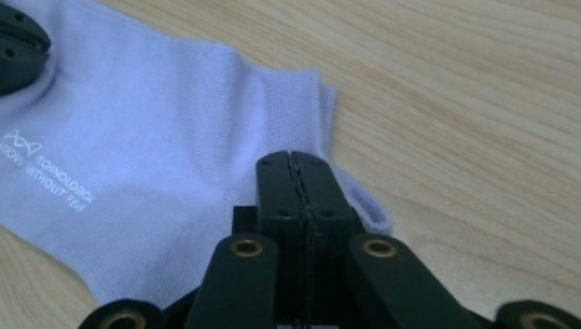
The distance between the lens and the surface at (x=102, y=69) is 13.2 centimeters.
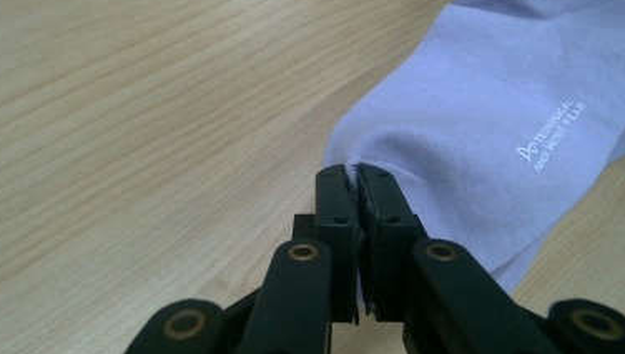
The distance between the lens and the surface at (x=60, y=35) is 18.0 centimeters.
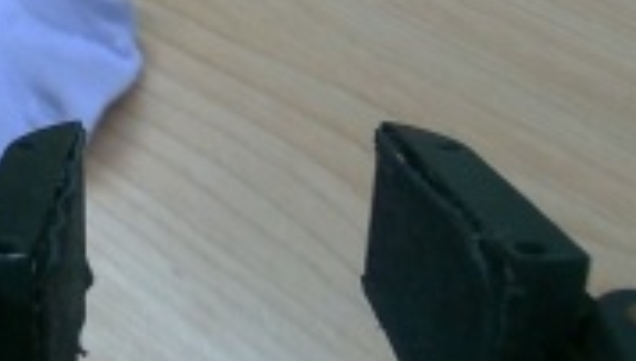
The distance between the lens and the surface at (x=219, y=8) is 24.2 centimeters.
